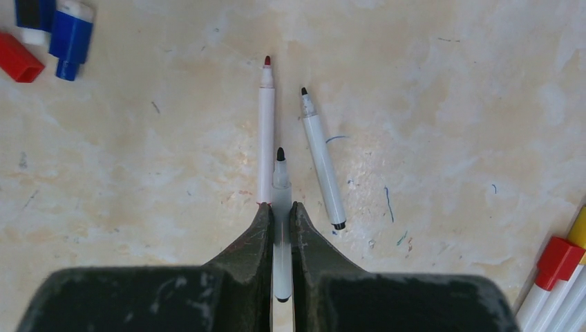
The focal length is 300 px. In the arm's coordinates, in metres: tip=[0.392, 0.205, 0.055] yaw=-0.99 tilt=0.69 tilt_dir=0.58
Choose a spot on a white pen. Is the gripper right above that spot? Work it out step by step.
White pen: pixel (322, 160)
Spot straight below the gripper: (286, 190)
Error right in the image ≈ 0.021 m
Error up in the image ≈ 0.020 m
Image right, in the arm's axes = (cos(yaw), sin(yaw)) = (cos(-0.99), sin(-0.99)) = (0.549, -0.836)
Image up, in the arm's axes = (-sin(yaw), cos(yaw)) = (0.836, 0.549)
Move = error right · image right + error up · image up = 0.021 · (0.549, -0.836) + 0.020 · (0.836, 0.549) = (0.028, -0.007) m
New position = tip + move = (0.392, 0.205) + (0.028, -0.007) = (0.420, 0.198) m
Length of the move = √(0.028² + (-0.007)²) = 0.029 m
Lined up (within 0.02 m)? 0.029 ≥ 0.02, so no
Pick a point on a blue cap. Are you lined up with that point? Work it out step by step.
Blue cap: pixel (65, 72)
Spot straight below the gripper: (286, 190)
Error right in the image ≈ -0.119 m
Error up in the image ≈ 0.068 m
Image right, in the arm's axes = (cos(yaw), sin(yaw)) = (cos(-0.99), sin(-0.99)) = (0.549, -0.836)
Image up, in the arm's axes = (-sin(yaw), cos(yaw)) = (0.836, 0.549)
Move = error right · image right + error up · image up = -0.119 · (0.549, -0.836) + 0.068 · (0.836, 0.549) = (-0.008, 0.137) m
New position = tip + move = (0.392, 0.205) + (-0.008, 0.137) = (0.384, 0.342) m
Length of the move = √((-0.008)² + 0.137²) = 0.137 m
Lined up (within 0.02 m)? 0.137 ≥ 0.02, so no
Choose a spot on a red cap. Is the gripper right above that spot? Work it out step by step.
Red cap: pixel (562, 254)
Spot straight below the gripper: (286, 190)
Error right in the image ≈ 0.173 m
Error up in the image ≈ -0.038 m
Image right, in the arm's axes = (cos(yaw), sin(yaw)) = (cos(-0.99), sin(-0.99)) = (0.549, -0.836)
Image up, in the arm's axes = (-sin(yaw), cos(yaw)) = (0.836, 0.549)
Move = error right · image right + error up · image up = 0.173 · (0.549, -0.836) + (-0.038) · (0.836, 0.549) = (0.063, -0.165) m
New position = tip + move = (0.392, 0.205) + (0.063, -0.165) = (0.455, 0.040) m
Length of the move = √(0.063² + (-0.165)²) = 0.177 m
Lined up (within 0.02 m)? 0.177 ≥ 0.02, so no
